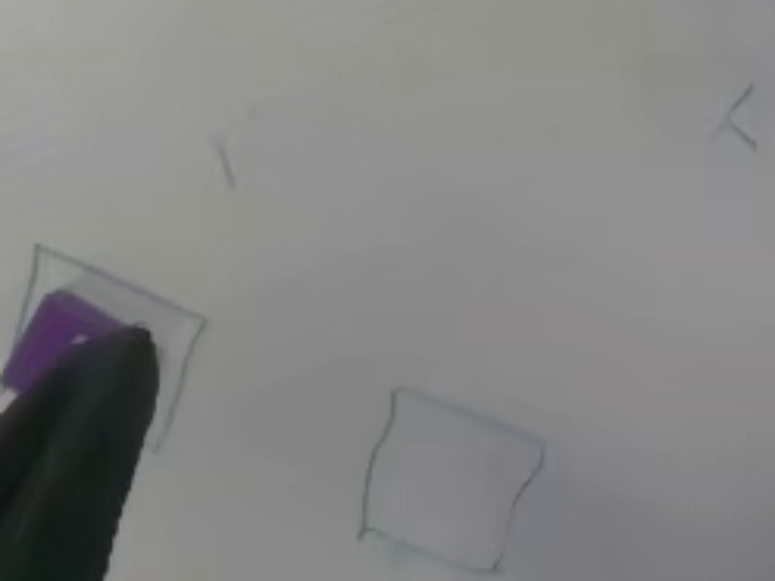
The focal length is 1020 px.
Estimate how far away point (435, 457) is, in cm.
31.3
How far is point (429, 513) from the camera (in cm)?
31.8
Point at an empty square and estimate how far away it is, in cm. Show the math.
Pixel: (454, 482)
Opposite edges: (373, 457), (515, 506)
Apparent size = √((515 − 373)² + (506 − 457)²) = 150 px
True size ≈ 4.7 cm
Distance = focal length × true size / apparent size = 1020 × 4.7 / 150 = 32.0 cm
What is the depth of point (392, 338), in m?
0.303
